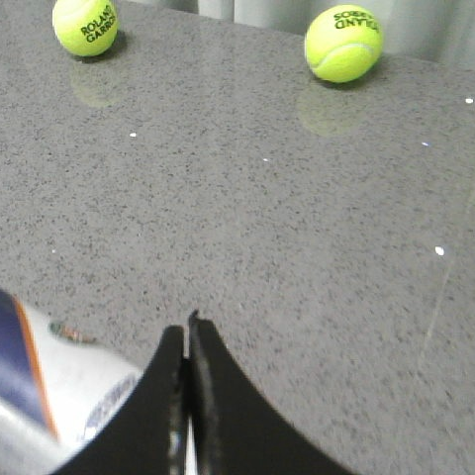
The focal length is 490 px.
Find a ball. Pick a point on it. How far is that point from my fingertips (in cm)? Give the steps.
Where the fingertips would meet: pixel (193, 359), depth ≈ 11.7 cm
Ball: pixel (343, 39), depth ≈ 43.2 cm
Forward = object depth - fingertip depth = 43.2 - 11.7 = 31.5 cm
Right of the fingertips ≈ 14.0 cm
Down from the fingertips ≈ -19.6 cm
Total distance = sqrt(forward^2 + right^2 + down^2) = sqrt(31.5^2 + 14.0^2 + (-19.6)^2) = 39.7 cm
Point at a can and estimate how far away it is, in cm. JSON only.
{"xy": [18, 381], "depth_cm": 18.9}
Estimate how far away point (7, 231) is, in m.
0.38
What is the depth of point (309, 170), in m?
0.40
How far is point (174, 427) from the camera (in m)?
0.07
